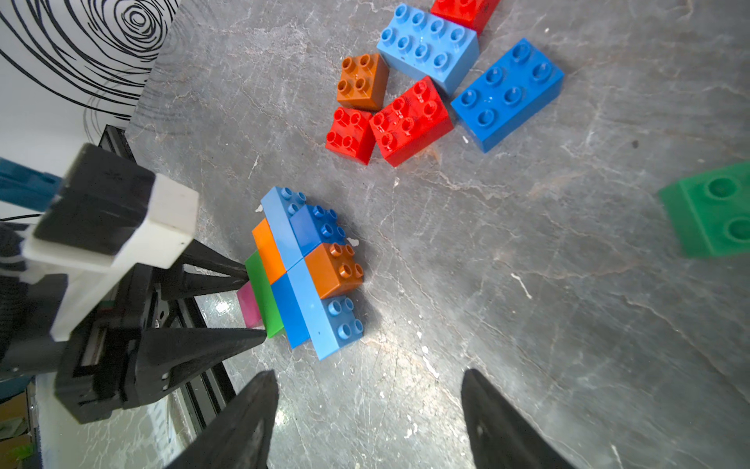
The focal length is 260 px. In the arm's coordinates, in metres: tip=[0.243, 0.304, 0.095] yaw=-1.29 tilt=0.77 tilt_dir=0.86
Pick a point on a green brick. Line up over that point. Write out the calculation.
Green brick: pixel (256, 272)
Where the gripper would land: (431, 337)
Error right in the picture ≈ -0.135 m
Error up in the picture ≈ 0.039 m
Picture right, in the arm's axes = (cos(yaw), sin(yaw)) = (cos(-1.29), sin(-1.29)) = (0.277, -0.961)
Picture up, in the arm's axes = (-sin(yaw), cos(yaw)) = (0.961, 0.277)
Move = error right · picture right + error up · picture up = -0.135 · (0.277, -0.961) + 0.039 · (0.961, 0.277) = (0.000, 0.141) m
Goal = tip + move = (0.243, 0.304) + (0.000, 0.141) = (0.243, 0.445) m
Distance to move = √(0.000² + 0.141²) = 0.141 m
Lined up already (within 0.02 m)? 0.141 ≥ 0.02, so no
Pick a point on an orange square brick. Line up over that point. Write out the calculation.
Orange square brick: pixel (363, 82)
Where the gripper would land: (431, 337)
Error right in the picture ≈ -0.038 m
Error up in the picture ≈ 0.167 m
Picture right, in the arm's axes = (cos(yaw), sin(yaw)) = (cos(-1.29), sin(-1.29)) = (0.277, -0.961)
Picture up, in the arm's axes = (-sin(yaw), cos(yaw)) = (0.961, 0.277)
Move = error right · picture right + error up · picture up = -0.038 · (0.277, -0.961) + 0.167 · (0.961, 0.277) = (0.150, 0.083) m
Goal = tip + move = (0.243, 0.304) + (0.150, 0.083) = (0.393, 0.387) m
Distance to move = √(0.150² + 0.083²) = 0.171 m
Lined up already (within 0.02 m)? 0.171 ≥ 0.02, so no
